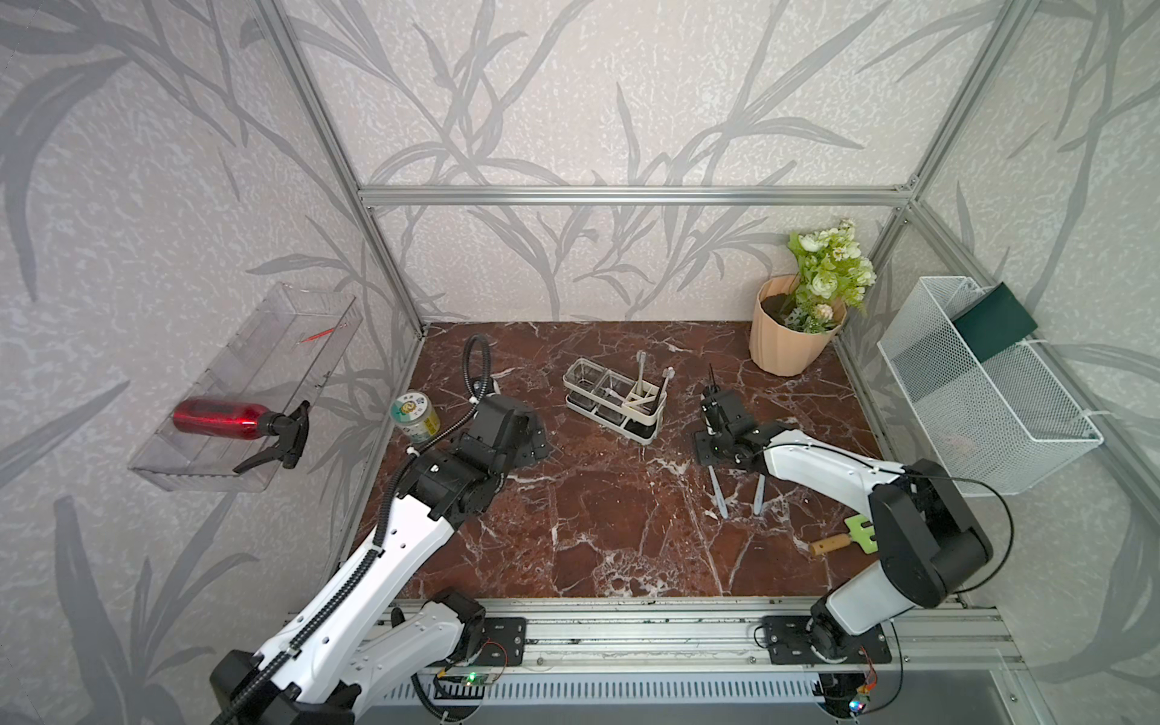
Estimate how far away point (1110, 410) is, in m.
0.60
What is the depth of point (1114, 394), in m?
0.60
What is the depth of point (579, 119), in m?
0.86
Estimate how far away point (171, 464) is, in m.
0.58
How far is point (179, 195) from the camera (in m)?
0.59
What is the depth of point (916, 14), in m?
0.74
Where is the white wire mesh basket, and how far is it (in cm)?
(1000, 430), 62.8 cm
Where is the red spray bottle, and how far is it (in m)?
(223, 419), 0.554 m
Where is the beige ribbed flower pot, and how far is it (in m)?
(777, 347), 1.025 m
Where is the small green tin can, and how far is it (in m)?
(413, 414), 0.951 m
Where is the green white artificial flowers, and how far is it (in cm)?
(835, 278), 93.4 cm
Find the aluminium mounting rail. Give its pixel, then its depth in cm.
(713, 636), 76.5 cm
